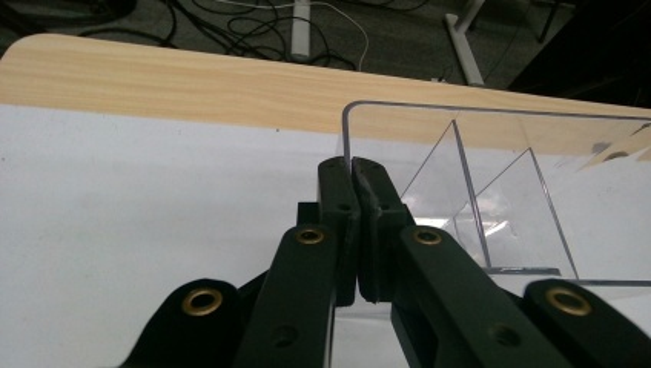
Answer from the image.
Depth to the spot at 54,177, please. Its depth is about 189 mm.
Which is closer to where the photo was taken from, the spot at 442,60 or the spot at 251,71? That's the spot at 251,71.
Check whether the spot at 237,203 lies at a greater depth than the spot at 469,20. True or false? False.
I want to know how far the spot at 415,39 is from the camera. 1546 mm or so.
